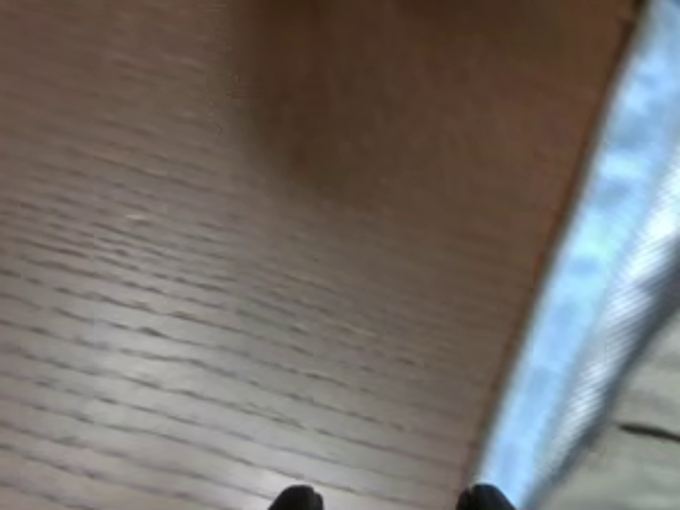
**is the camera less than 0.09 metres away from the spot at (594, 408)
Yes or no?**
No.

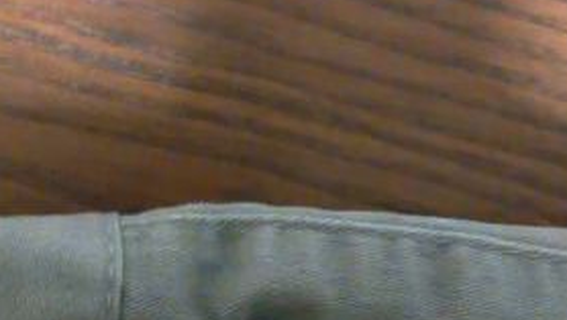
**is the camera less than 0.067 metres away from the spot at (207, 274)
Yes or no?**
No.

